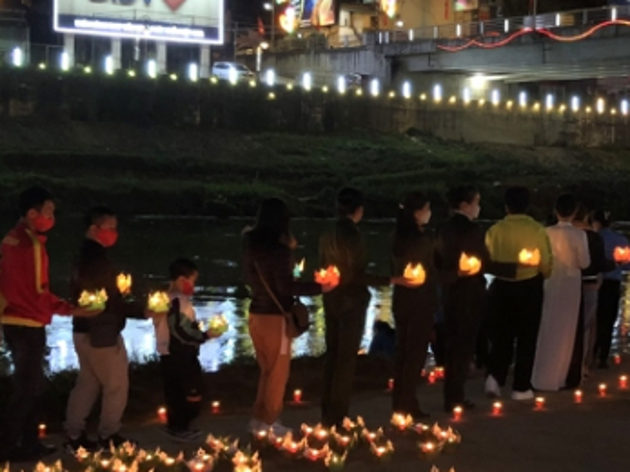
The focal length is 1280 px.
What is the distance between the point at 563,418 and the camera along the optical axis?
1023cm

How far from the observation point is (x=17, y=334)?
27.5 ft

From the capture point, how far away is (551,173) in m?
48.7

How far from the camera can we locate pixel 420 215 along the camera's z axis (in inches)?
381

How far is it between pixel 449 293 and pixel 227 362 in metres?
4.88

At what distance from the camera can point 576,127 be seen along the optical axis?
53320mm

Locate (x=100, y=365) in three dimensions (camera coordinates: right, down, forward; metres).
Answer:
(-1.44, 0.88, 8.82)

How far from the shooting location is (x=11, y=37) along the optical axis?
57.4 metres

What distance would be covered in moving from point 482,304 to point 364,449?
1954 millimetres

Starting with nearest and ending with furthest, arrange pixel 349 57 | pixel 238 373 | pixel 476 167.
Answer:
pixel 238 373
pixel 476 167
pixel 349 57

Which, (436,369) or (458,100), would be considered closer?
(436,369)

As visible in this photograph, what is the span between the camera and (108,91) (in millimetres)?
46501

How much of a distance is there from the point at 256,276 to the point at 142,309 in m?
0.81

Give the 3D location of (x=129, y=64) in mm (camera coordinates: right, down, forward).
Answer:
(-7282, -6780, 52719)

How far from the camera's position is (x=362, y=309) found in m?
9.48

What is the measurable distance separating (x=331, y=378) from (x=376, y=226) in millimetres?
29509

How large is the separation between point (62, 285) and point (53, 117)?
2295 cm

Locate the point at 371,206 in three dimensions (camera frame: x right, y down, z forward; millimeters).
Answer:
(1792, -940, 40620)

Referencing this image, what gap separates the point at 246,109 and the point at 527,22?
10.8 metres

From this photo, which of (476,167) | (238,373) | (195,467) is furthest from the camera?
(476,167)

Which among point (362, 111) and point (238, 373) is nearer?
point (238, 373)

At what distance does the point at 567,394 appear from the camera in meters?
11.4

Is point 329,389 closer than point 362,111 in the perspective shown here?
Yes
